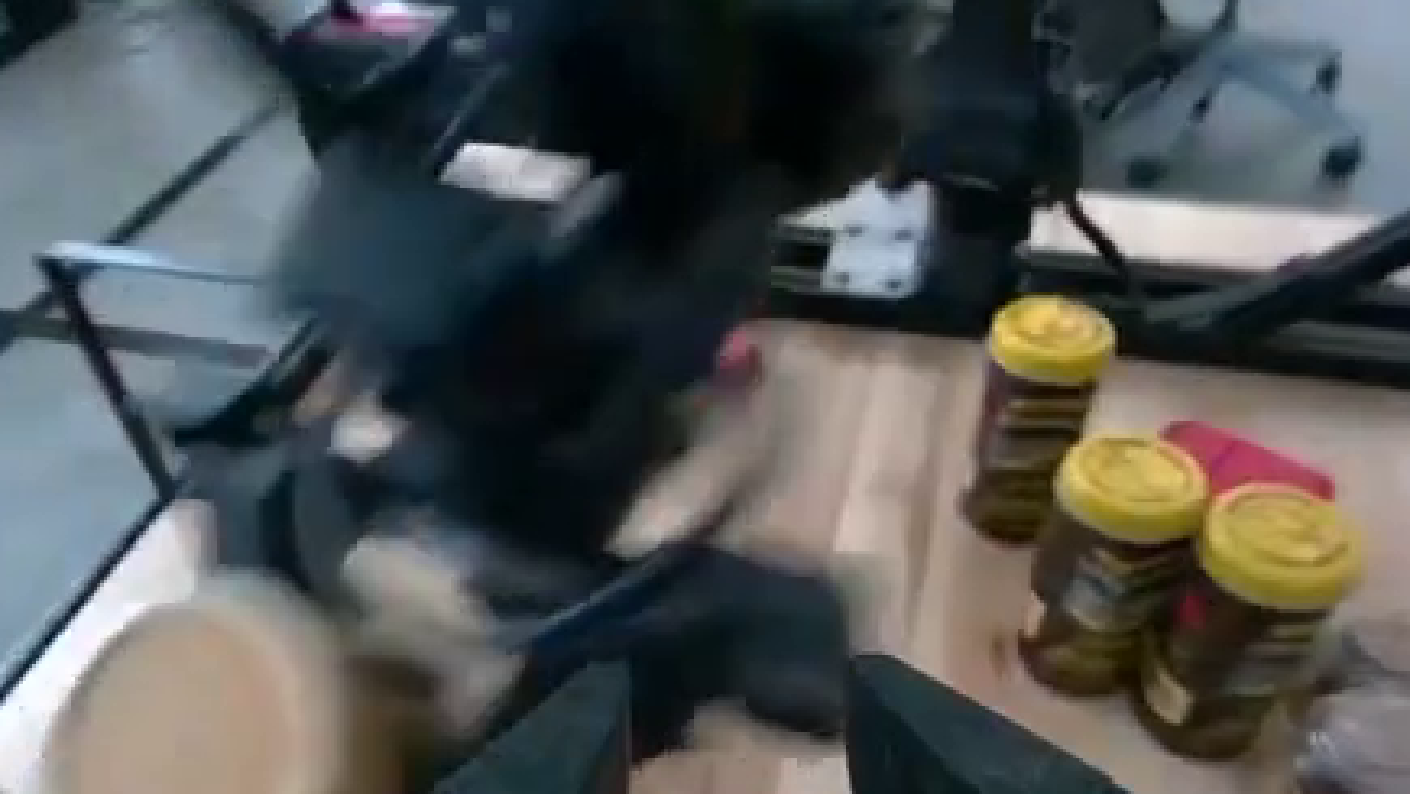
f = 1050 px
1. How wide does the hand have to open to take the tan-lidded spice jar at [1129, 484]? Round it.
Approximately 5 cm.
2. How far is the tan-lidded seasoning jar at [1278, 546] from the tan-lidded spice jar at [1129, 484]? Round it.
Straight line: 5 cm.
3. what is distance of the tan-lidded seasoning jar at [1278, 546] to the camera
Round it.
It's 35 cm away.
